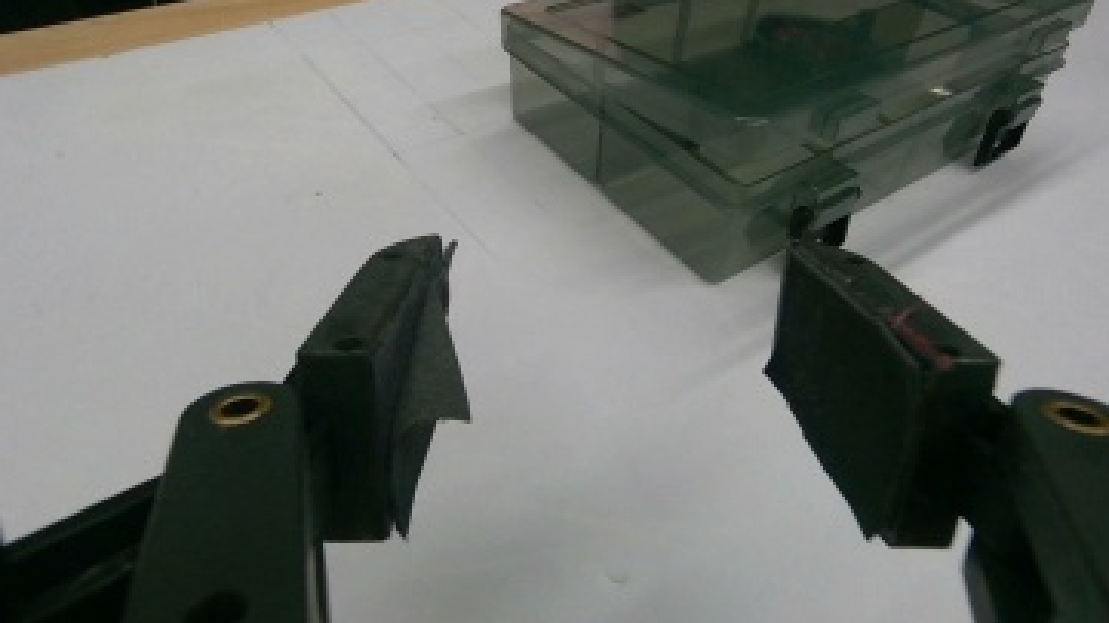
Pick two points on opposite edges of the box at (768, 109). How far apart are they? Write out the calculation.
Actual span ≈ 20.4 cm
Edge pixels: (561, 153), (1065, 46)
Span in the image = √((1065 - 561)² + (153 - 46)²) = 515 px
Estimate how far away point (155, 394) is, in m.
0.177
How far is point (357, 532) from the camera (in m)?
0.082
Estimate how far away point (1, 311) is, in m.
0.197
